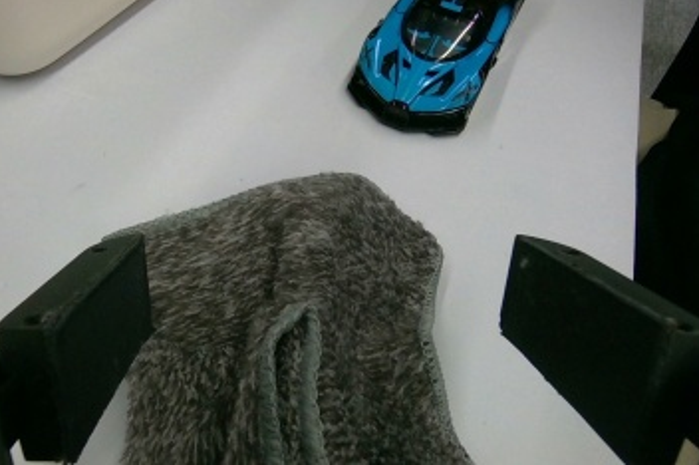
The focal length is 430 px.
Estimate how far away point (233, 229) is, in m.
0.162
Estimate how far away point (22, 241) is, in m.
0.201
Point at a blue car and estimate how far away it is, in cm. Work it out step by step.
Position in the image: (425, 60)
Endpoints: (381, 21), (487, 71)
Span in the image = √((487 - 381)² + (71 - 21)²) = 117 px
True span ≈ 6.4 cm
Depth = focal length · true span / span in the image = 430 · 6.4 / 117 = 23.5 cm
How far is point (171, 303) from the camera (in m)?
0.158
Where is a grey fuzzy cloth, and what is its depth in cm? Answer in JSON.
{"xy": [286, 370], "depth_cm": 11.0}
